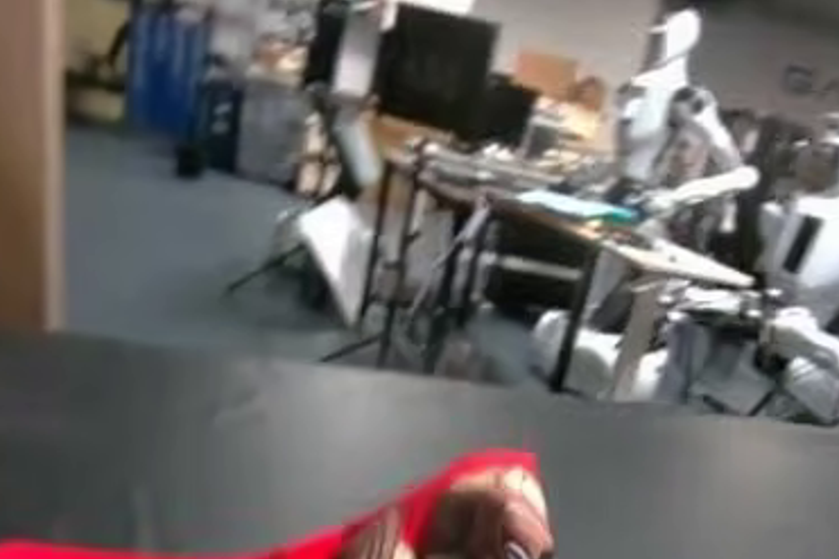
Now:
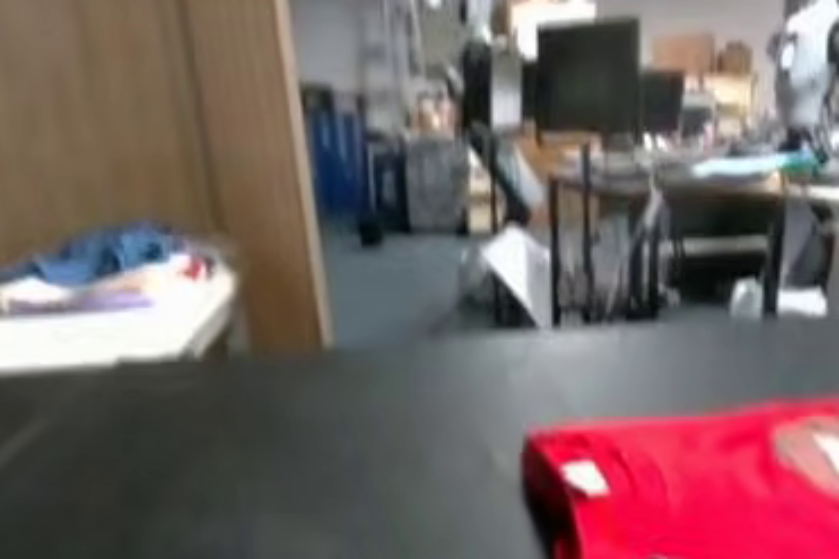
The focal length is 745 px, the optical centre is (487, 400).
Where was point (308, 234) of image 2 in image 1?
[50, 163]
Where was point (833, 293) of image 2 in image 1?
[626, 344]
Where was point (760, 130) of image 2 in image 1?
[595, 170]
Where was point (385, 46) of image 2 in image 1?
out of view
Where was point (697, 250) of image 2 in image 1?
[516, 266]
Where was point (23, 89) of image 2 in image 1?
out of view
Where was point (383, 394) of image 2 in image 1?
[40, 413]
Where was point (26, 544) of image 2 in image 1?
out of view
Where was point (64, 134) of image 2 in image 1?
out of view
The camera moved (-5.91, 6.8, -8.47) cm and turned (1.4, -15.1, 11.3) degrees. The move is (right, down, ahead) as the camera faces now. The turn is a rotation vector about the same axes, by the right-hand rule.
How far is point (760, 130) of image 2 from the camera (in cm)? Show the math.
Match in image 1: (595, 170)
Lens distortion: small
Without the rotation = (595, 170) rotated by (-1.4, 15.1, -11.3) degrees = (755, 137)
Parallax in y = 137 - 130 = 7 px, too small to triangulate
Estimated depth ≈ 306.8 cm
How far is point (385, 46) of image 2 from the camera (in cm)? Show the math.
Match in image 1: out of view, so can't triangulate
Estimated depth ≈ 708.2 cm
